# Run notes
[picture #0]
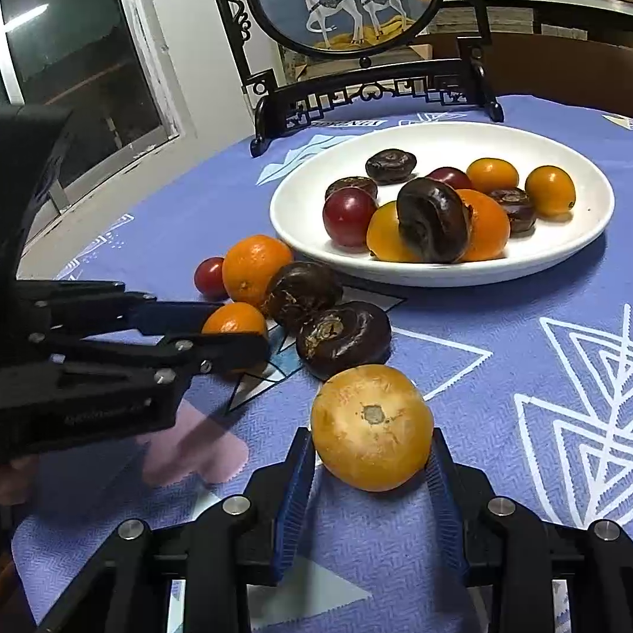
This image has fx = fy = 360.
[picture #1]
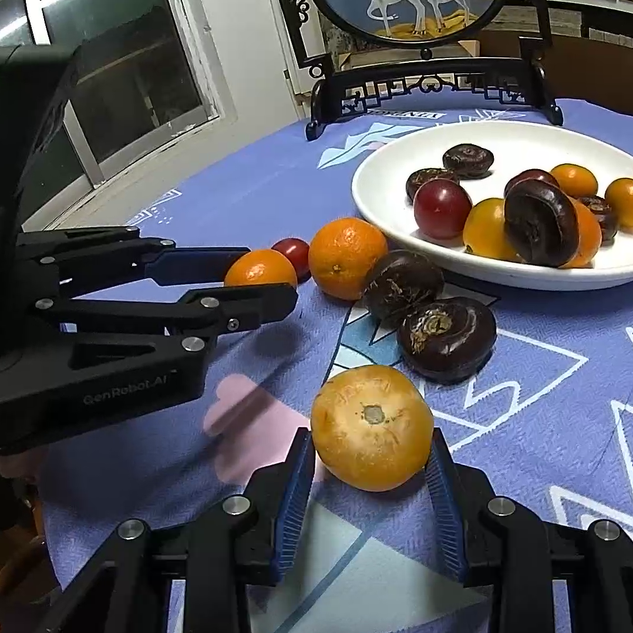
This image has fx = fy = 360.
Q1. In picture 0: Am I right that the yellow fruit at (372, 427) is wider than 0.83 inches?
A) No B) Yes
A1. B

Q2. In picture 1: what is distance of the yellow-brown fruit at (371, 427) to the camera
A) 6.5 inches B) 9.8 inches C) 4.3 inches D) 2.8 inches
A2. C

